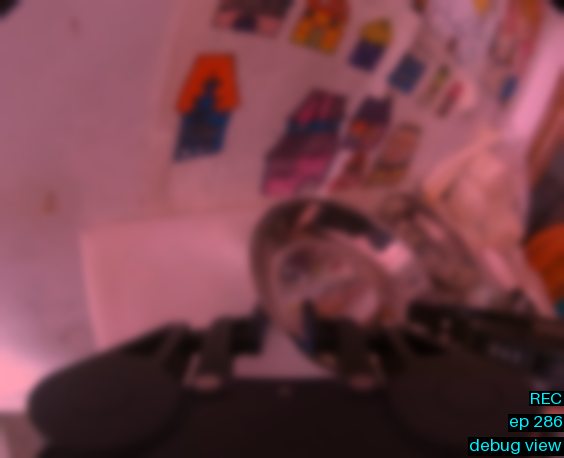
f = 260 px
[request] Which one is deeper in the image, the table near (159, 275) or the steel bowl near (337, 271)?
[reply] The steel bowl.
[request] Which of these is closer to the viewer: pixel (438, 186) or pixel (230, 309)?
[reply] Pixel (230, 309).
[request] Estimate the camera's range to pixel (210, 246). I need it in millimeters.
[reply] 191 millimeters.
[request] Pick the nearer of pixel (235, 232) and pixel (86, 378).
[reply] Pixel (86, 378).
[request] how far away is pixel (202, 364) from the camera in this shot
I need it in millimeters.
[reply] 66 millimeters.
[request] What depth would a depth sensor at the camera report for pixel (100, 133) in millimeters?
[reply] 124 millimeters.
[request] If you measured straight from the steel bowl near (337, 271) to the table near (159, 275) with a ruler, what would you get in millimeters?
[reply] 135 millimeters.
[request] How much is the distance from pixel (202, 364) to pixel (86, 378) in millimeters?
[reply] 35 millimeters.
